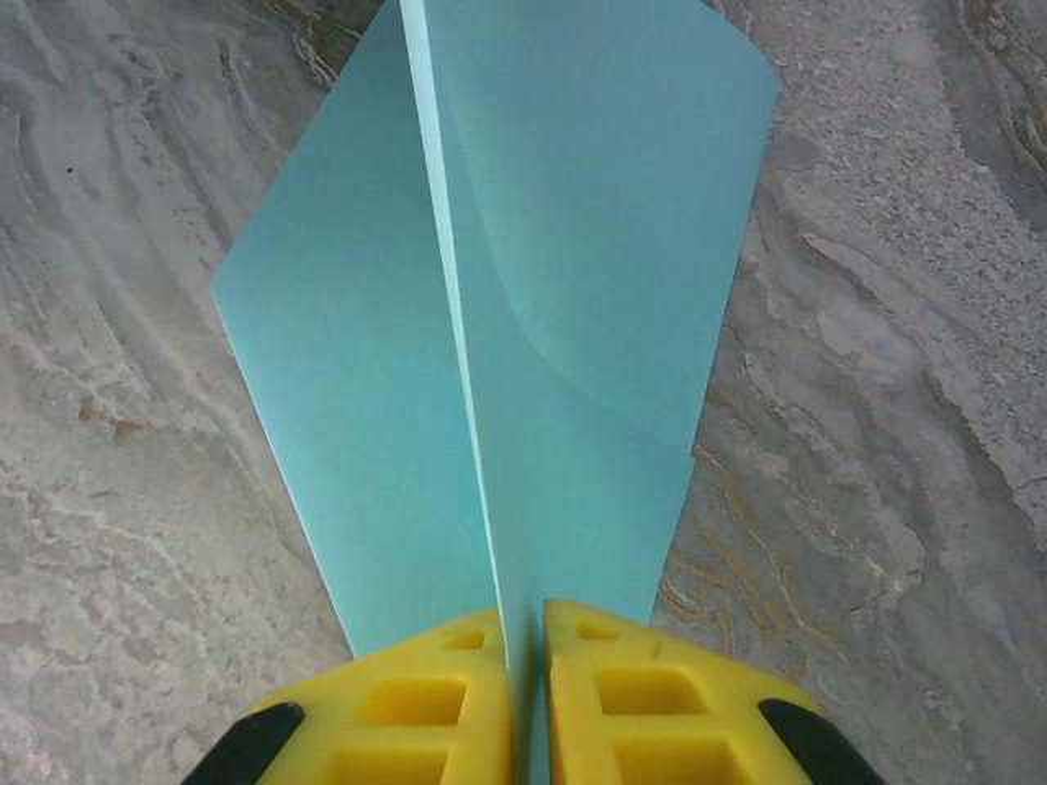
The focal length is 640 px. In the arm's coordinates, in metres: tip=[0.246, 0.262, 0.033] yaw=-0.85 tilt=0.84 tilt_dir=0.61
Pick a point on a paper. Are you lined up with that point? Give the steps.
Paper: pixel (557, 295)
Where the gripper would land if it went straight down: (520, 638)
Offset right in the picture ≈ 0.008 m
Offset up in the picture ≈ 0.066 m
Picture right, in the arm's axes = (cos(yaw), sin(yaw)) = (cos(-0.85), sin(-0.85)) = (0.660, -0.751)
Picture up, in the arm's axes = (-sin(yaw), cos(yaw)) = (0.751, 0.660)
Move = offset right · picture right + offset up · picture up = 0.008 · (0.660, -0.751) + 0.066 · (0.751, 0.660) = (0.055, 0.038) m
Goal = tip + move = (0.246, 0.262) + (0.055, 0.038) = (0.301, 0.300) m
Length of the move = √(0.055² + 0.038²) = 0.067 m
Lined up (within 0.02 m)? 0.067 ≥ 0.02, so no
